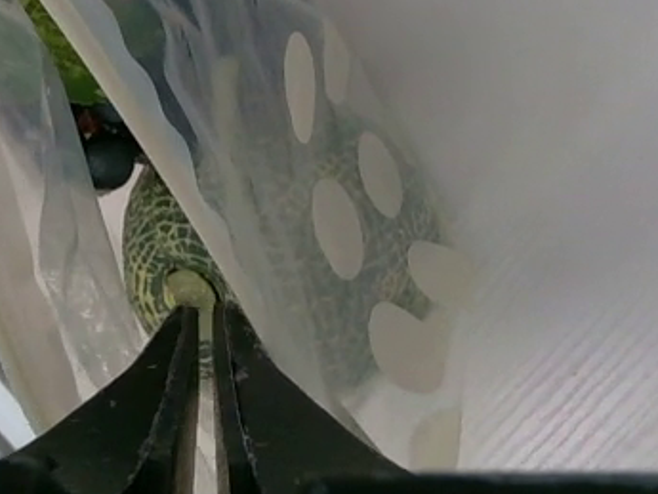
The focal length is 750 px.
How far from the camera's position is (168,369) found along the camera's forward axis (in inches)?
4.08

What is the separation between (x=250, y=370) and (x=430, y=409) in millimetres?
235

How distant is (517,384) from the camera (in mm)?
343

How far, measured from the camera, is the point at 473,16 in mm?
342

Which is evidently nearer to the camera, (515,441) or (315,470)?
(315,470)

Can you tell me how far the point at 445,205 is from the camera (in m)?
0.345

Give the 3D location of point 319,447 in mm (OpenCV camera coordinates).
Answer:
(-1, 21, 81)

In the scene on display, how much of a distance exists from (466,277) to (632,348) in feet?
0.240

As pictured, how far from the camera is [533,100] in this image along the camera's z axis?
0.339 metres

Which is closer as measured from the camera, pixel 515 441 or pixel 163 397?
pixel 163 397

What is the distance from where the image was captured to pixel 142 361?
107 millimetres

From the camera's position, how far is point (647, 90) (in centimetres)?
33.3

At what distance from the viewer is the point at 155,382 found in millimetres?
98

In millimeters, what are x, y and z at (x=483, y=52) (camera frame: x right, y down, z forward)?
(68, -87, 342)

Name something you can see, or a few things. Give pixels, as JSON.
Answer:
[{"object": "green ball", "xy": [163, 252]}]

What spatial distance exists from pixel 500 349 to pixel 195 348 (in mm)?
248

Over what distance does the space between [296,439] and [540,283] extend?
275 mm
